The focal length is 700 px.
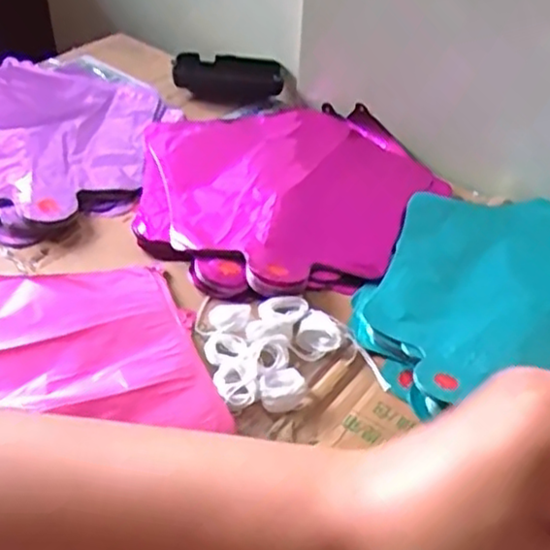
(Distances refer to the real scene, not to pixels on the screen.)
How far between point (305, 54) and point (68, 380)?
0.43 meters

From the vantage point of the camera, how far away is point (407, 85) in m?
0.66

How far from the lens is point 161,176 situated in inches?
23.79

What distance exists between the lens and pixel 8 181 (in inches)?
22.90

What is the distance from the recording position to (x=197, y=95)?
0.74 metres

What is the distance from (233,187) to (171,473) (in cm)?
38.1

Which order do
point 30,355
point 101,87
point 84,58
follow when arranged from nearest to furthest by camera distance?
point 30,355 < point 101,87 < point 84,58

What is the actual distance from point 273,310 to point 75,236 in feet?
0.58

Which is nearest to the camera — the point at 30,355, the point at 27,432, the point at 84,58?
the point at 27,432

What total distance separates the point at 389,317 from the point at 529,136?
0.26 meters

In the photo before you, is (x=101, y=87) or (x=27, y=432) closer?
(x=27, y=432)

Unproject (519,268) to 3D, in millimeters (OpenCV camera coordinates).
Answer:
(187, -5, 533)

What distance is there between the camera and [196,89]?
752 millimetres

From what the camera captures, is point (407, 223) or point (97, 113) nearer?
point (407, 223)

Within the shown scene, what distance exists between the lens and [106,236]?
21.56 inches

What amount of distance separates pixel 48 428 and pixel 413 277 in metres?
0.33

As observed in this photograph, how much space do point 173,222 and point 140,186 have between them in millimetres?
74

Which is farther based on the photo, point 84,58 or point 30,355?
point 84,58

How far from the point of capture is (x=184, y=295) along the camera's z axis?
504 mm

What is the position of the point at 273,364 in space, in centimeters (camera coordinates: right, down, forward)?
(-0.1, 5.7, 44.8)

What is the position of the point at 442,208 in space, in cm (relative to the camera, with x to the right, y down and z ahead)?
(14.1, -5.6, 58.8)

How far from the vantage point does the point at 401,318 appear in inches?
19.14

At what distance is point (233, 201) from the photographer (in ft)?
1.84
